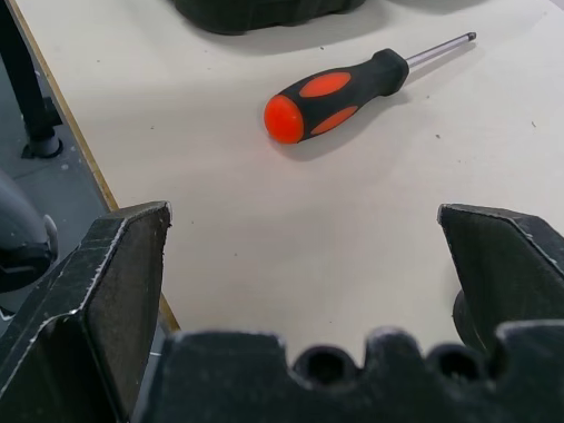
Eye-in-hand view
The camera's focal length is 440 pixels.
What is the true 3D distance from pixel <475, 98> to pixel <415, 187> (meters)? About 0.093 m
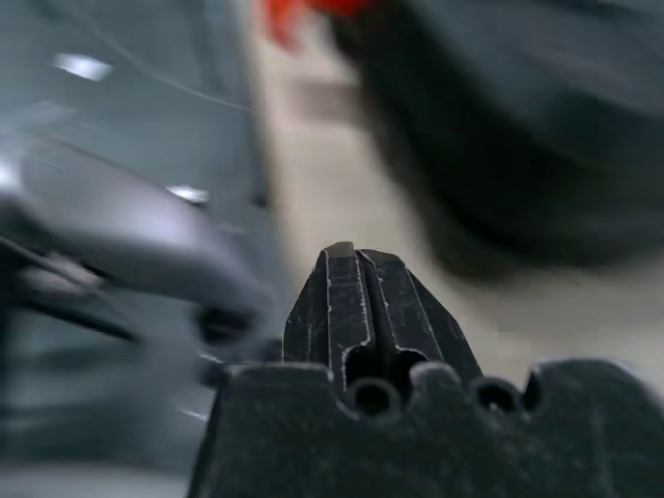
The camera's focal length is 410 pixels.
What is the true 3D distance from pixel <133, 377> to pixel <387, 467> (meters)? About 0.931 m
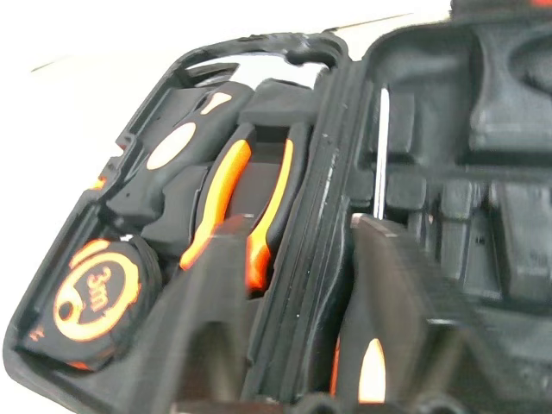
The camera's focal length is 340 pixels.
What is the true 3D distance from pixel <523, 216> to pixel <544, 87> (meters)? About 0.077 m
